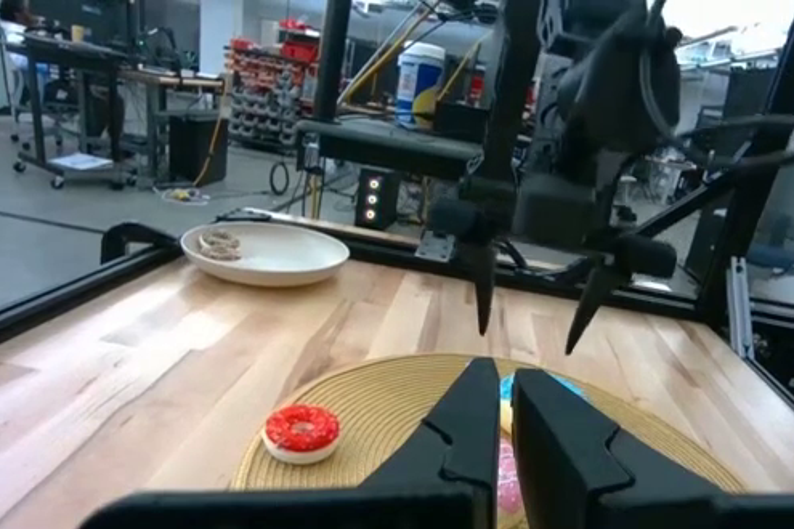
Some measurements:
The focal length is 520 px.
the red donut is the destination; in depth from the camera, the white plate at (292, 257) goes closer
Looking at the image, the white plate at (292, 257) is positioned relative to the red donut in this vertical direction: up.
